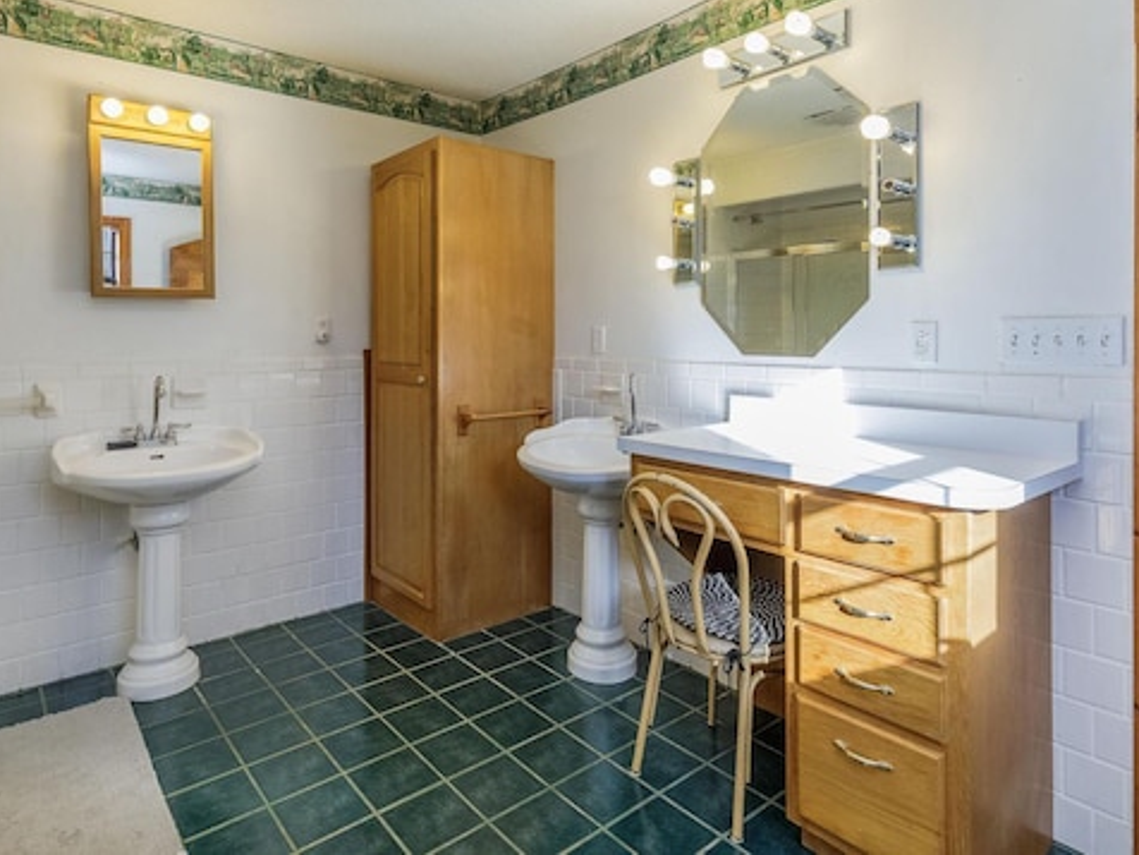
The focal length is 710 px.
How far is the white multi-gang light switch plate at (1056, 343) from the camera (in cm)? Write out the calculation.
Edge pixels: (1002, 342), (1125, 342)
Real size ≈ 29.5 cm
Size in the image = 1125 − 1002 = 123 px
Depth = focal length × real size ÷ size in the image = 710 × 29.5 ÷ 123 = 170.3 cm
